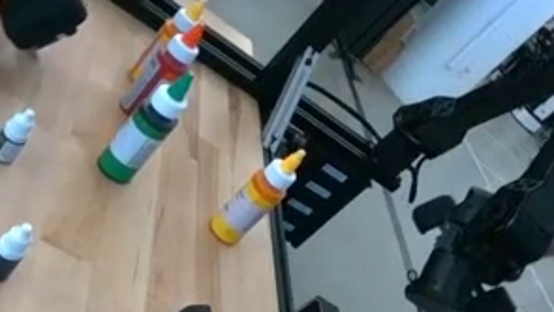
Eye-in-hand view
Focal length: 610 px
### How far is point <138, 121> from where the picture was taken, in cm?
Approx. 50.3 centimetres.

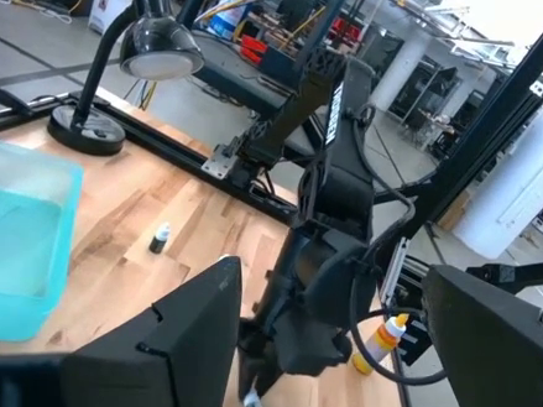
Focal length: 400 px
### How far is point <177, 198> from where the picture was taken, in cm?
Approx. 72.4 centimetres.

